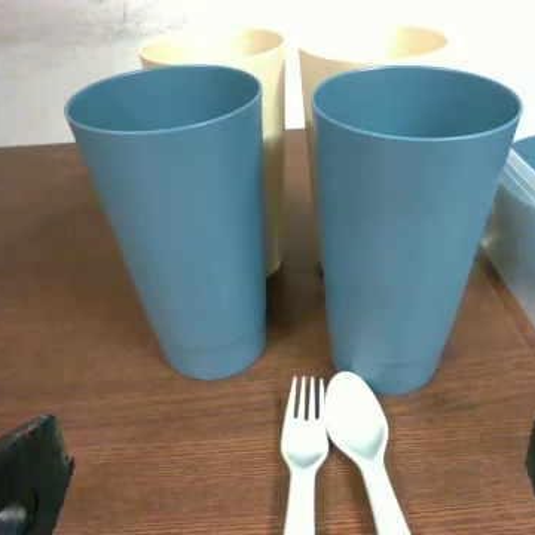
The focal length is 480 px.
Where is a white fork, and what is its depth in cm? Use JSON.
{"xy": [303, 430], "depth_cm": 26.7}
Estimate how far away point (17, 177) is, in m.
0.529
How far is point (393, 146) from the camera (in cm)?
18.0
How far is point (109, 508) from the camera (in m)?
0.242
